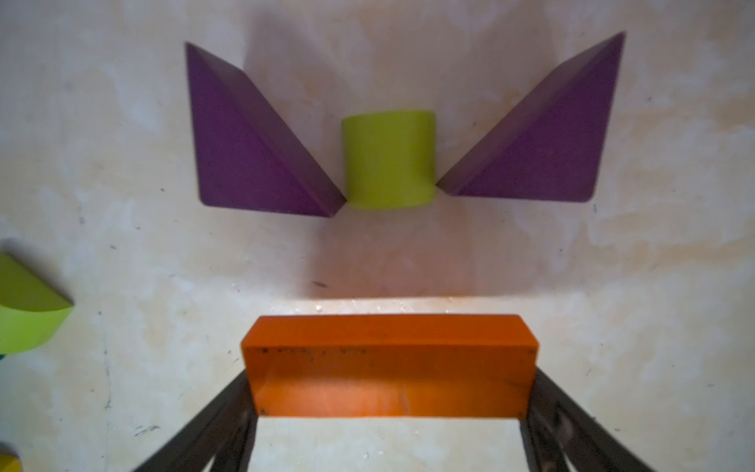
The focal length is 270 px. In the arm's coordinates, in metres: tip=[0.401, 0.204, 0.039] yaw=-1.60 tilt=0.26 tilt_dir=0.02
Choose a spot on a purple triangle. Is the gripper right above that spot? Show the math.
Purple triangle: pixel (258, 171)
Spot straight below the gripper: (379, 384)
Offset right in the image ≈ -0.038 m
Offset up in the image ≈ 0.070 m
Image right, in the arm's axes = (cos(yaw), sin(yaw)) = (cos(-1.60), sin(-1.60)) = (-0.029, -1.000)
Image up, in the arm's axes = (-sin(yaw), cos(yaw)) = (1.000, -0.029)
Move = offset right × image right + offset up × image up = -0.038 × (-0.029, -1.000) + 0.070 × (1.000, -0.029) = (0.071, 0.036) m
Target = tip + move = (0.401, 0.204) + (0.071, 0.036) = (0.472, 0.240) m
Distance to move = √(0.071² + 0.036²) = 0.080 m
Lined up (within 0.02 m)? 0.080 ≥ 0.02, so no
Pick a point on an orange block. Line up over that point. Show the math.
Orange block: pixel (344, 366)
Spot straight below the gripper: (379, 384)
Offset right in the image ≈ -0.011 m
Offset up in the image ≈ 0.018 m
Image right, in the arm's axes = (cos(yaw), sin(yaw)) = (cos(-1.60), sin(-1.60)) = (-0.029, -1.000)
Image up, in the arm's axes = (-sin(yaw), cos(yaw)) = (1.000, -0.029)
Move = offset right × image right + offset up × image up = -0.011 × (-0.029, -1.000) + 0.018 × (1.000, -0.029) = (0.018, 0.010) m
Target = tip + move = (0.401, 0.204) + (0.018, 0.010) = (0.419, 0.214) m
Distance to move = √(0.018² + 0.010²) = 0.021 m
Lined up before moving (within 0.02 m)? 0.021 ≥ 0.02, so no
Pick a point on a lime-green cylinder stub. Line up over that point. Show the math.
Lime-green cylinder stub: pixel (389, 140)
Spot straight below the gripper: (379, 384)
Offset right in the image ≈ 0.002 m
Offset up in the image ≈ 0.079 m
Image right, in the arm's axes = (cos(yaw), sin(yaw)) = (cos(-1.60), sin(-1.60)) = (-0.029, -1.000)
Image up, in the arm's axes = (-sin(yaw), cos(yaw)) = (1.000, -0.029)
Move = offset right × image right + offset up × image up = 0.002 × (-0.029, -1.000) + 0.079 × (1.000, -0.029) = (0.079, -0.004) m
Target = tip + move = (0.401, 0.204) + (0.079, -0.004) = (0.480, 0.200) m
Distance to move = √(0.079² + (-0.004)²) = 0.079 m
Lined up before moving (within 0.02 m)? 0.079 ≥ 0.02, so no
